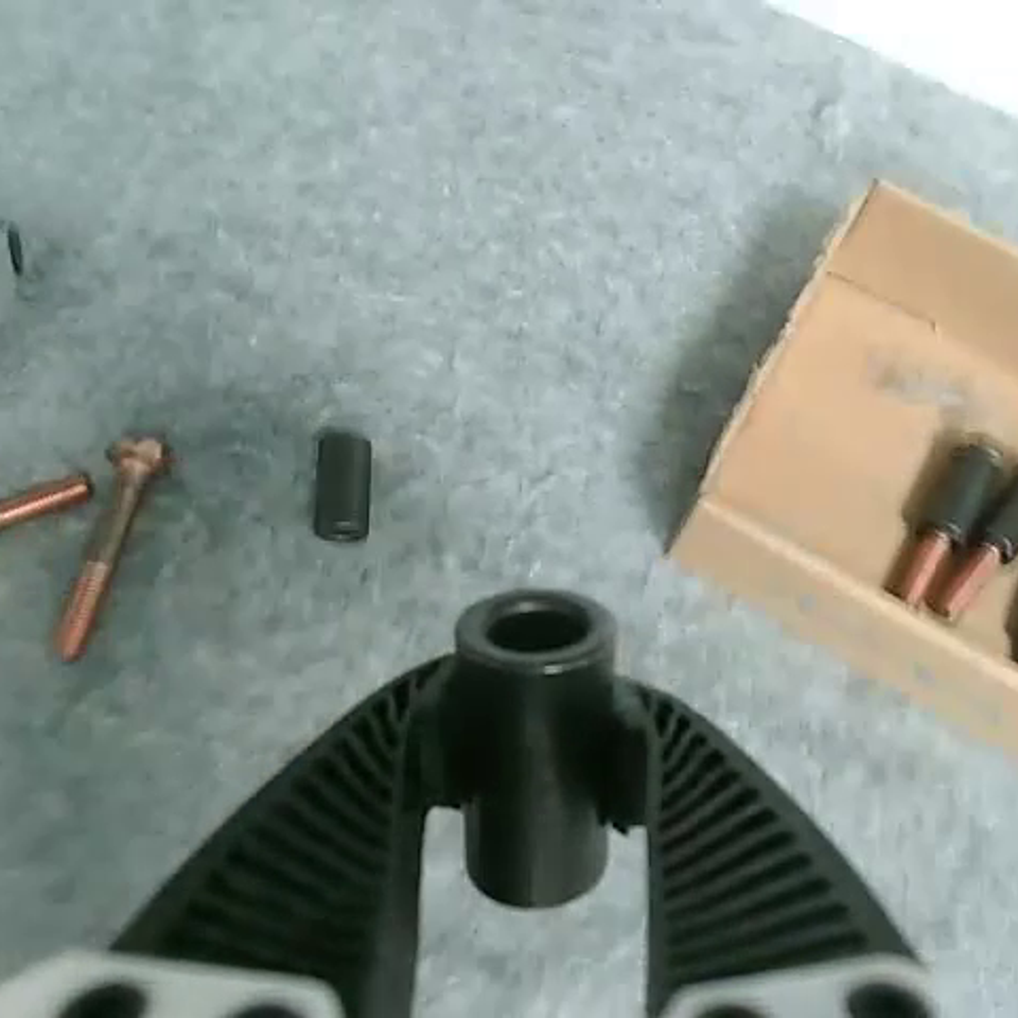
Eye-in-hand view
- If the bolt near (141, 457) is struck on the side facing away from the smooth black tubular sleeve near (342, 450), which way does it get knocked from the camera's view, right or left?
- Right
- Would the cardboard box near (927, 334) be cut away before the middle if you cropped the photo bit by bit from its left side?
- No
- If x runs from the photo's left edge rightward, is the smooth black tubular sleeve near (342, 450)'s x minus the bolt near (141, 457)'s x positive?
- Yes
